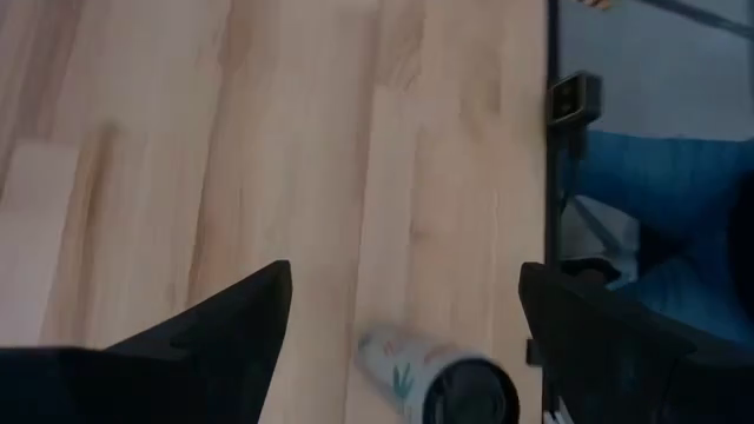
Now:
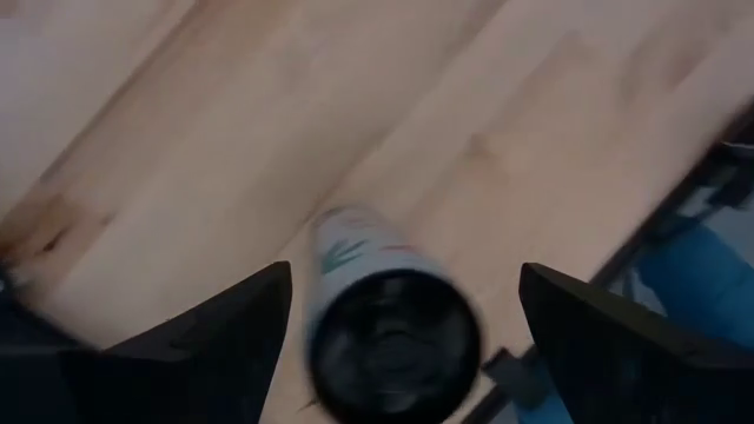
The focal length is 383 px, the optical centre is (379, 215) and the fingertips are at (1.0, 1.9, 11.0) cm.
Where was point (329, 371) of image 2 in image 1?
out of view
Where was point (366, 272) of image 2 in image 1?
[426, 384]
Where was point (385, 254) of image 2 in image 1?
[429, 367]
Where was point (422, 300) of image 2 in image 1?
[465, 380]
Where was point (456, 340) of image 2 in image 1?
[503, 402]
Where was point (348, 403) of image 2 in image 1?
out of view
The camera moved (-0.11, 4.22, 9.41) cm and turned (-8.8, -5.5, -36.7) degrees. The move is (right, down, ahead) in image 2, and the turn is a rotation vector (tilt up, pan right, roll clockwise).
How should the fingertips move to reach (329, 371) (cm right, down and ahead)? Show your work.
Same point in image 1: out of view, so can't triangulate
Depth ≈ 11.8 cm
Right of the camera = (x − centre x) × depth ÷ focal length = (329 − 379) × 11.8 ÷ 383 = -1.5 cm
Down from the camera = (y − centre y) × depth ÷ focal length = (371 − 215) × 11.8 ÷ 383 = 4.8 cm
Offset = (right, down, depth) − fingertips = (-1.5, 4.8, 11.8) − (1.0, 1.9, 11.0) = (-2.5, 2.9, 0.8) cm
Is that point where the fingertips would close? no
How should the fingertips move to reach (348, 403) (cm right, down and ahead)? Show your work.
Same point in image 1: out of view, so can't triangulate
Depth ≈ 11.9 cm
Right of the camera = (x − centre x) × depth ÷ focal length = (348 − 379) × 11.9 ÷ 383 = -1.0 cm
Down from the camera = (y − centre y) × depth ÷ focal length = (403 − 215) × 11.9 ÷ 383 = 5.8 cm
Offset = (right, down, depth) − fingertips = (-1.0, 5.8, 11.9) − (1.0, 1.9, 11.0) = (-2.0, 3.9, 0.9) cm
Is that point where the fingertips would close? no
